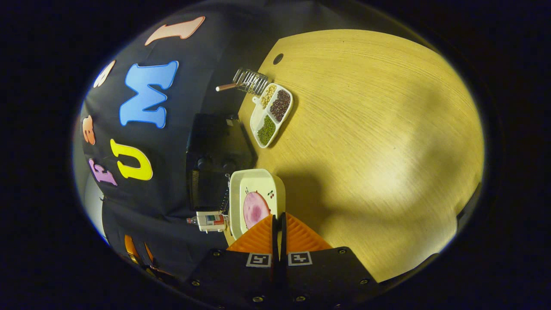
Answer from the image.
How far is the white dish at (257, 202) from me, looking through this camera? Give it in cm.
18.6 cm

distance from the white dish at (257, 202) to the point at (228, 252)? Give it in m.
0.124 m

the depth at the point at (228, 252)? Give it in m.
0.062 m

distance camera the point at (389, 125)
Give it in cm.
11.3 cm

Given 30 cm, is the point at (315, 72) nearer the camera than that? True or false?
true

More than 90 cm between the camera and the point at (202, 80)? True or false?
false

